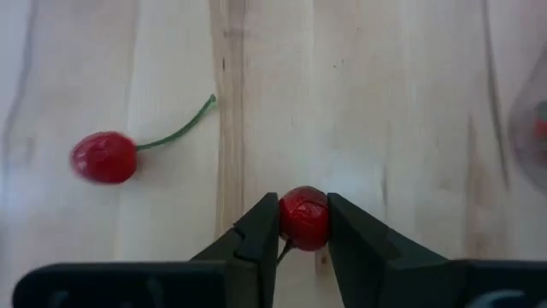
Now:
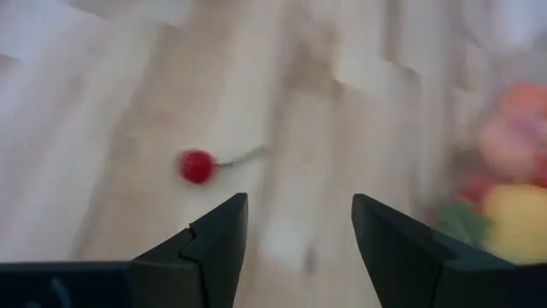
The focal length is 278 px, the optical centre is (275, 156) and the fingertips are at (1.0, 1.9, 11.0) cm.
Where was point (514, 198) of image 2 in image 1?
out of view
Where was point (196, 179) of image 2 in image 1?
[108, 177]
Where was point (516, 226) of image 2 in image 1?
out of view
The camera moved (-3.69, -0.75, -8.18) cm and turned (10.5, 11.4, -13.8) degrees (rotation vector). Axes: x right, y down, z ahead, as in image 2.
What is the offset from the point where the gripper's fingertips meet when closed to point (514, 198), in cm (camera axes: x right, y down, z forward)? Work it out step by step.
Same point in image 1: out of view, so can't triangulate
Estimated depth ≈ 18.3 cm
Right of the camera ≈ 16.0 cm
Down from the camera ≈ 2.8 cm
Offset = (right, down, depth) − fingertips = (16.0, 2.8, 18.3) − (1.0, 1.9, 11.0) = (15.0, 0.9, 7.3) cm
Would the fingertips close on that exact spot? no
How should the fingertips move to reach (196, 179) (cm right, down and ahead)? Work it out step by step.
Same point in image 1: (108, 177)
Lens distortion: small
Corrected for the turn = (108, 177) rotated by (-10.5, -11.4, 13.8) degrees = (10, 181)
Parallax in x = 10 − 196 = -186 px
Pixels from centre = 10 − 275 = -265 px
Depth = (focal length × move right − pixels from centre × move ahead) ÷ parallax = (278 × (-3.69) − (-265) × (-8.18)) ÷ (-186) = (-1025.82 − 2167.7) ÷ (-186) = -3193.52 ÷ (-186) = 17.2 cm
Right of the camera = (x − centre x) × depth ÷ focal length = (196 − 275) × 17.2 ÷ 278 = -4.9 cm
Down from the camera = (y − centre y) × depth ÷ focal length = (179 − 156) × 17.2 ÷ 278 = 1.4 cm
Offset = (right, down, depth) − fingertips = (-4.9, 1.4, 17.2) − (1.0, 1.9, 11.0) = (-5.9, -0.5, 6.2) cm
Would the fingertips close on that exact spot? no
